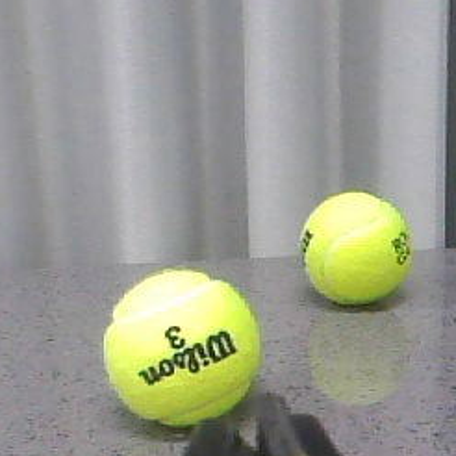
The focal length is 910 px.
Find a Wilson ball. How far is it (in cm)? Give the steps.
Pixel: (180, 345)
Edge pixels: (108, 374), (255, 318)
Size in pixels = √((255 - 108)² + (374 - 318)²) = 157 px
True size ≈ 6.7 cm
Distance from the camera = focal length · true size / size in pixels = 910 · 6.7 / 157 = 38.8 cm
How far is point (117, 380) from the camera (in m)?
0.385
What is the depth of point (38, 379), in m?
0.466
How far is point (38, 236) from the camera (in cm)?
69.9
